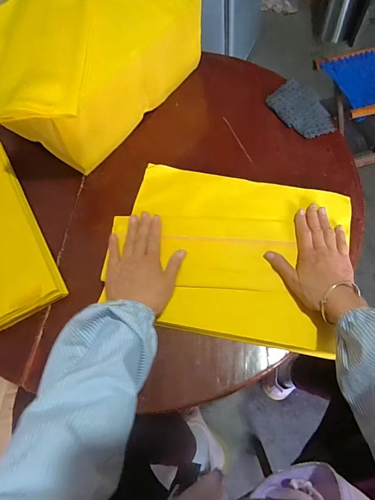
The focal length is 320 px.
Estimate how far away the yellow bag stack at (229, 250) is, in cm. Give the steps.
Edge pixels: (133, 205), (348, 240)
Physical size ≈ 34.8 cm
Size in pixels = √((348 − 133)² + (240 − 205)²) = 218 px
Depth = focal length × physical size / size in pixels = 320 × 34.8 / 218 = 51.1 cm
